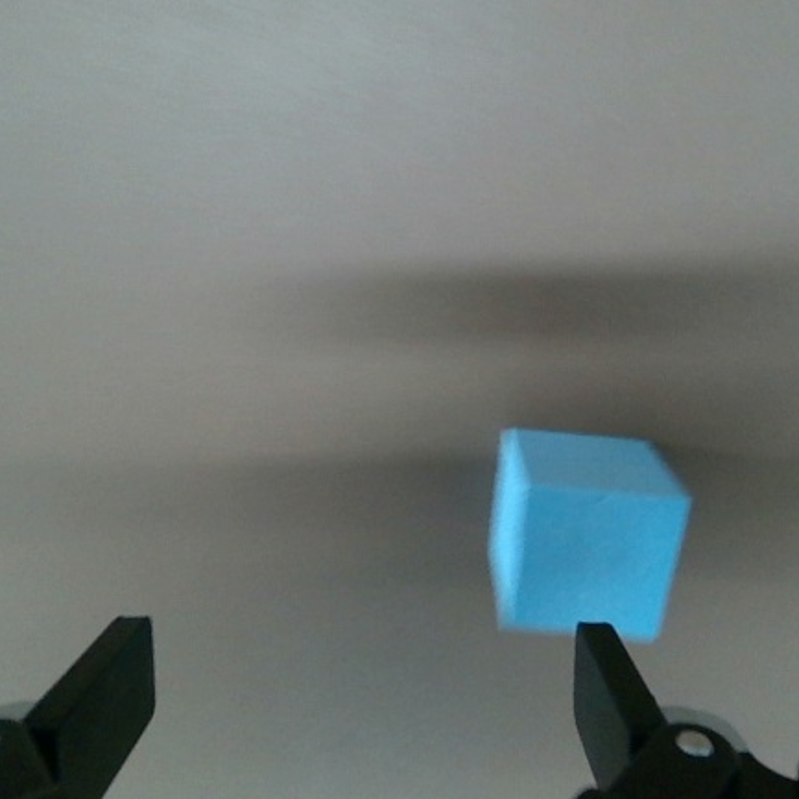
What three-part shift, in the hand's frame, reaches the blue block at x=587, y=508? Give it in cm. right: 6.7 cm, then up: 1.0 cm, then forward: 6.6 cm
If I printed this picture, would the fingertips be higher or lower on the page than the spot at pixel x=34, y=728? higher
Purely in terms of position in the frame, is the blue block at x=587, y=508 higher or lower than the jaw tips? higher
